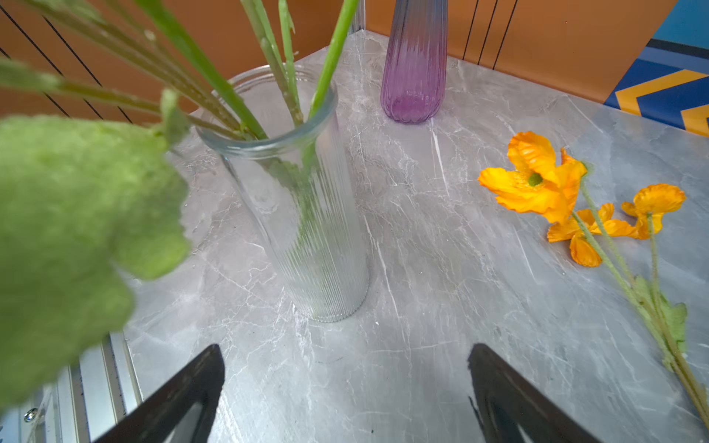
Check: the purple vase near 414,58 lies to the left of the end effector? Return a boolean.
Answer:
False
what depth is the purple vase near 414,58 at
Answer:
I'd estimate 14 inches.
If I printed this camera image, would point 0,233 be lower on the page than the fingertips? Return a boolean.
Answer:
False.
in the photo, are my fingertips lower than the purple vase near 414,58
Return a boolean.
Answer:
True.
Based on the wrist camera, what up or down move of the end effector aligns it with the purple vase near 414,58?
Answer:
A correction of 5 inches up.
